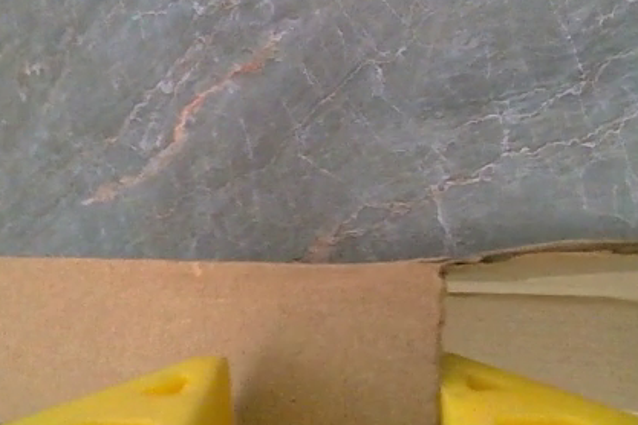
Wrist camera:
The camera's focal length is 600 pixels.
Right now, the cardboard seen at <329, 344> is 1.3 centimeters from the gripper tips.
